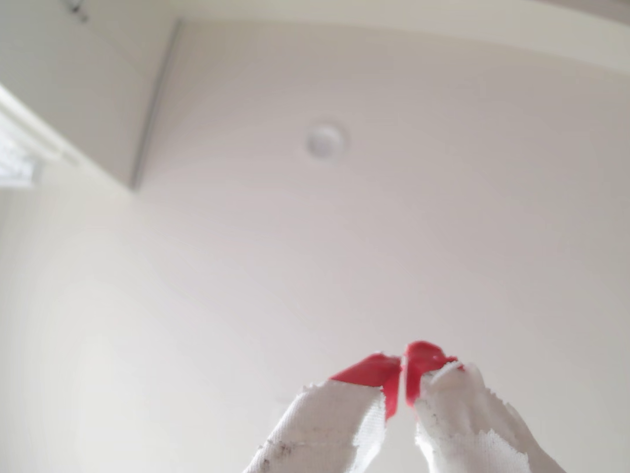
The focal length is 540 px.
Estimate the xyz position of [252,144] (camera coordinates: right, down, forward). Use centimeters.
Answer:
(-12.3, -17.9, 104.0)

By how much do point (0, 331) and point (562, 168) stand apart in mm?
1326

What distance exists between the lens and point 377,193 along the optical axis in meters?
1.00

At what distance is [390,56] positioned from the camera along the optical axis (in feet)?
3.37

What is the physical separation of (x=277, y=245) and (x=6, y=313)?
71.7 centimetres

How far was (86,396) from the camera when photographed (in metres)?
1.04

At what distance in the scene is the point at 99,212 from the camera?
1.07 metres

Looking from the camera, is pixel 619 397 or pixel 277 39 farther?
pixel 277 39

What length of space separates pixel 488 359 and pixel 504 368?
3.7cm

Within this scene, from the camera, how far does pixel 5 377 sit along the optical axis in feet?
3.52

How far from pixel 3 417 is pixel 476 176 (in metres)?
1.26

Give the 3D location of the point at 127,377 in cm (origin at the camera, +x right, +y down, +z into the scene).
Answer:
(-40.0, 29.2, 103.2)

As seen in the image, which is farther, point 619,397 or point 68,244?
point 68,244

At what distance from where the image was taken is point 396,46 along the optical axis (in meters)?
1.03

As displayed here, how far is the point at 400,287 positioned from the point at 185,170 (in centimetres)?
48.0

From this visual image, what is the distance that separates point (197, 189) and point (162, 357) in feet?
1.12

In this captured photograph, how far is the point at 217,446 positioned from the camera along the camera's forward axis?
998 mm

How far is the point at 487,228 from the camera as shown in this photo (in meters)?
0.96

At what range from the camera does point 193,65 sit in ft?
3.50

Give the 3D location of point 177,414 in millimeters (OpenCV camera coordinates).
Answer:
(-286, 360, 1012)
